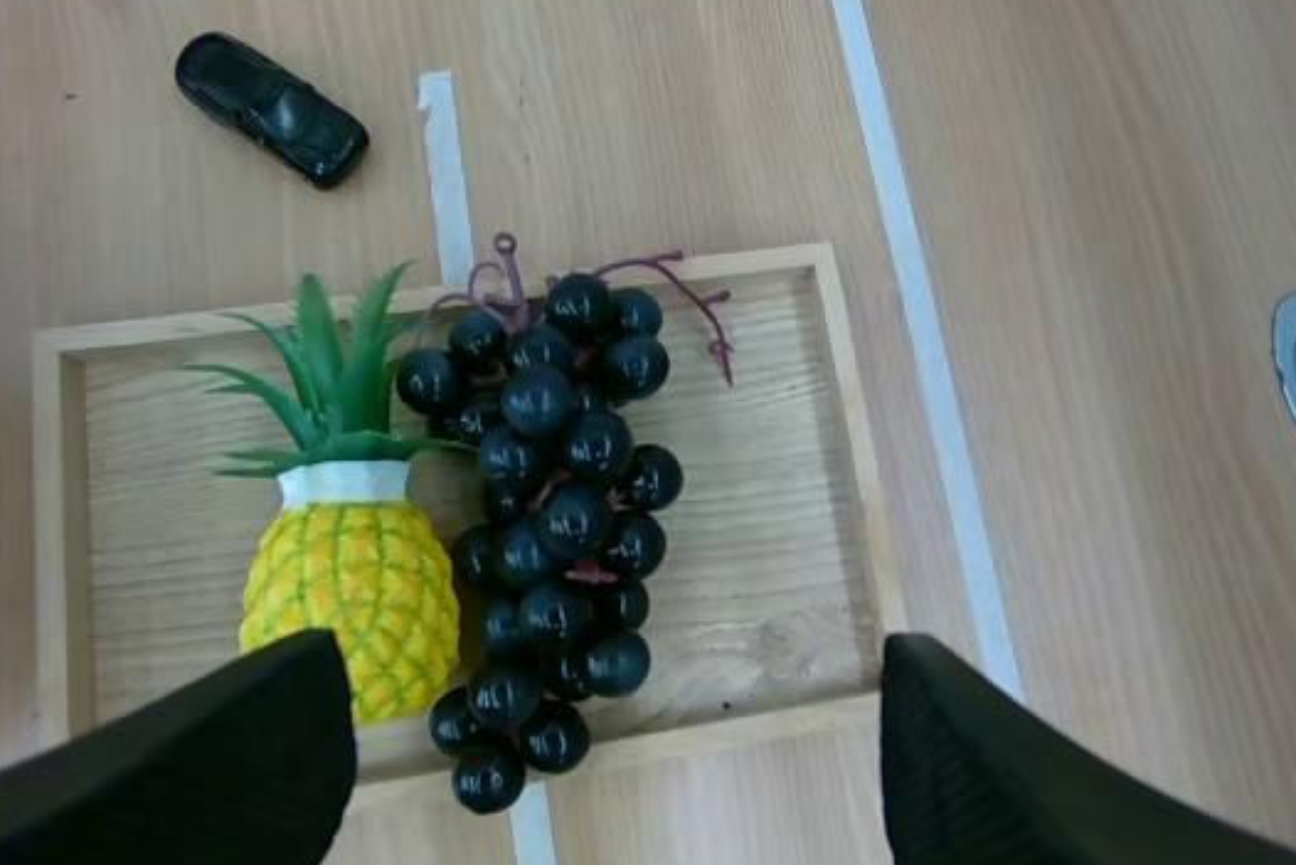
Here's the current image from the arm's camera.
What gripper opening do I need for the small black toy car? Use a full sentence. The width of the small black toy car is 2.6 cm.
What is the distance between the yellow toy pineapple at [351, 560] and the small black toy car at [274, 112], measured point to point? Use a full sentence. Between the yellow toy pineapple and the small black toy car, the distance is 16.8 cm.
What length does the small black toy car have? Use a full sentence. Based on the photo, the length of the small black toy car is estimated at 7.0 cm.
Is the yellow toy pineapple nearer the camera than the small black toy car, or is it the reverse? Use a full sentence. Between the yellow toy pineapple and the small black toy car, the lens is nearest to the yellow toy pineapple.
